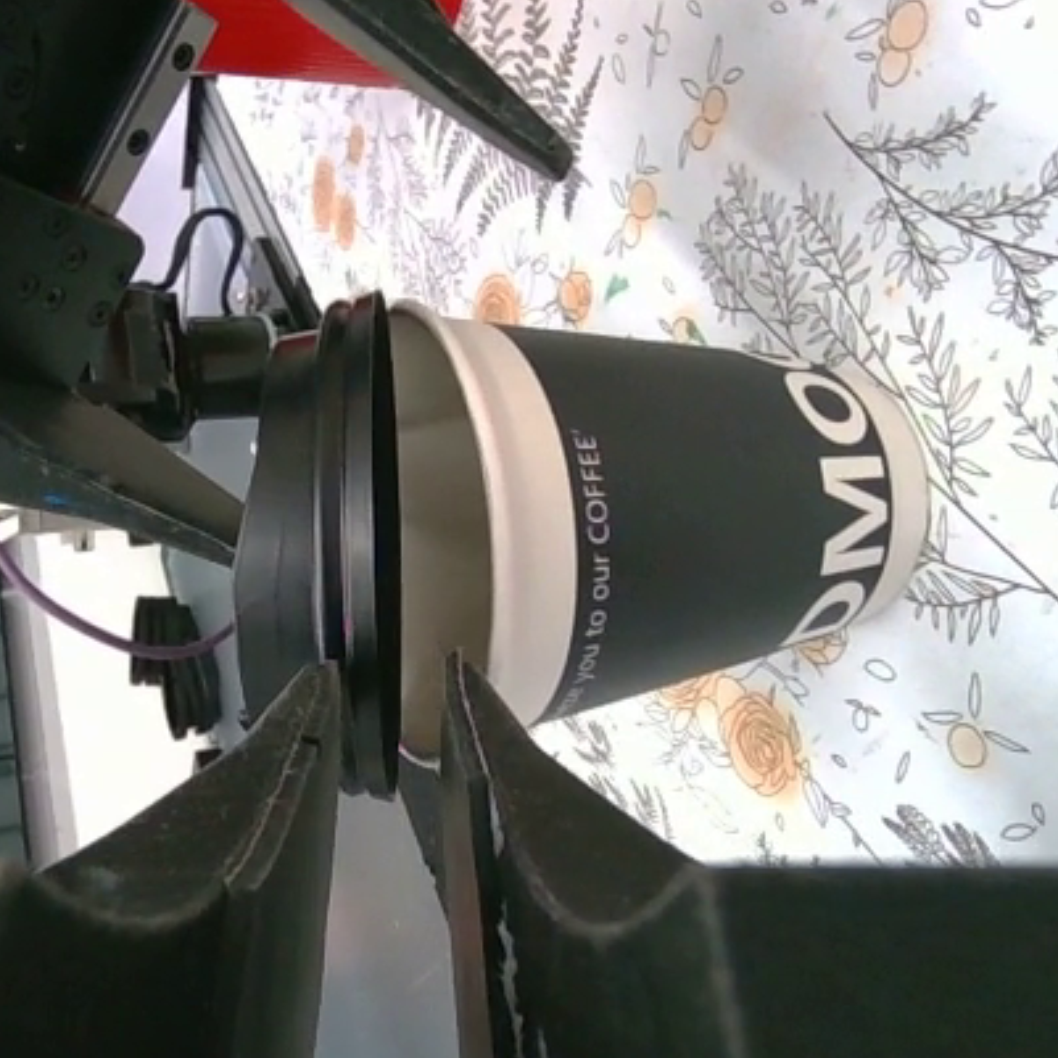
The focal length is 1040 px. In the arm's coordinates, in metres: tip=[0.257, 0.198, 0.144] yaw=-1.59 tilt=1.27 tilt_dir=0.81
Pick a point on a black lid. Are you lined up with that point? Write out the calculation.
Black lid: pixel (320, 534)
Where the gripper would land, going straight down: (392, 685)
Gap right in the picture ≈ -0.010 m
Gap up in the picture ≈ 0.021 m
Picture right, in the arm's axes = (cos(yaw), sin(yaw)) = (cos(-1.59), sin(-1.59)) = (-0.019, -1.000)
Picture up, in the arm's axes = (-sin(yaw), cos(yaw)) = (1.000, -0.019)
Move = gap right * picture right + gap up * picture up = -0.010 * (-0.019, -1.000) + 0.021 * (1.000, -0.019) = (0.021, 0.010) m
New position = tip + move = (0.257, 0.198) + (0.021, 0.010) = (0.278, 0.208) m
Distance to move = sqrt(0.021^2 + 0.010^2) = 0.023 m
Lined up (within 0.02 m)? 0.023 >= 0.02, so no
